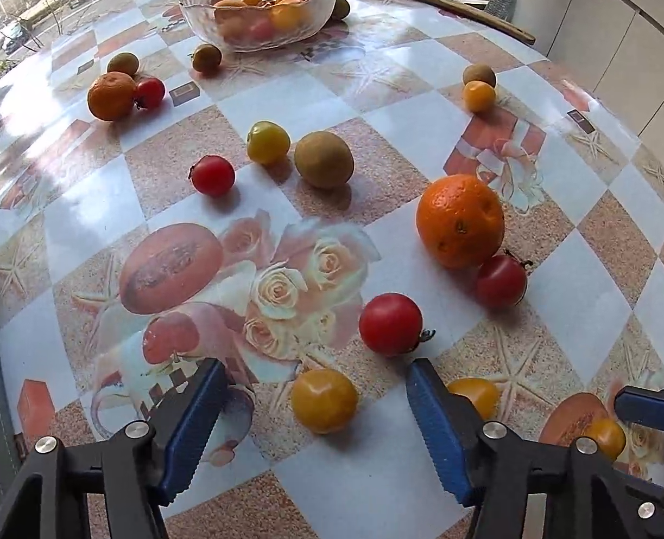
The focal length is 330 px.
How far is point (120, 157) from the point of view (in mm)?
168

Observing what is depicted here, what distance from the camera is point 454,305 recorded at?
5.35 inches

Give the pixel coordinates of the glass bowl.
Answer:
(258, 12)

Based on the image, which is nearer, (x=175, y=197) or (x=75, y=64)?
(x=175, y=197)

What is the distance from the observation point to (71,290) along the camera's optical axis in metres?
0.131

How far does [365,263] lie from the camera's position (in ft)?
0.467

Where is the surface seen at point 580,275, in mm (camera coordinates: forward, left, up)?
(144, -134, -3)

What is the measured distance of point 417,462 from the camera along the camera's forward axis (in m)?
0.109

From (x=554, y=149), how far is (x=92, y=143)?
316 mm

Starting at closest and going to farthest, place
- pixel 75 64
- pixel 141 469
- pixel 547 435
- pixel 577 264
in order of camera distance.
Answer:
pixel 141 469, pixel 547 435, pixel 577 264, pixel 75 64

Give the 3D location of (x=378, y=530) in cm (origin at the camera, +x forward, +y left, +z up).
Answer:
(9.7, -1.9, -9.8)

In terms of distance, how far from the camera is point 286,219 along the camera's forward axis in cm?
15.1

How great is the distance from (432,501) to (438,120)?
20.0cm

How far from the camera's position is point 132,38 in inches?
9.61

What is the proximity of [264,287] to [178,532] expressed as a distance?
112 millimetres

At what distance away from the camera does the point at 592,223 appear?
15.9 centimetres

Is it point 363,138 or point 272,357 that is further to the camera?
point 363,138

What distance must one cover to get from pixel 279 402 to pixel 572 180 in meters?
0.215
